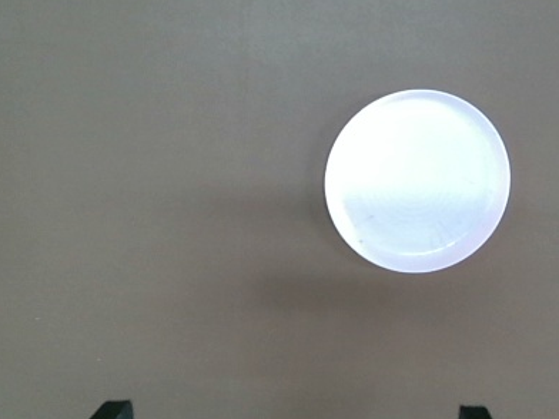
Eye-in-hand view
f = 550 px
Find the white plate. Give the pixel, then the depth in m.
(x=417, y=178), 0.554m
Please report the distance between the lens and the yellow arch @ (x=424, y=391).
I can't tell, because I don't see any yellow arch.
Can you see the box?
No.
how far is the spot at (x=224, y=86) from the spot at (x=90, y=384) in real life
Roughly 0.362m in a straight line.
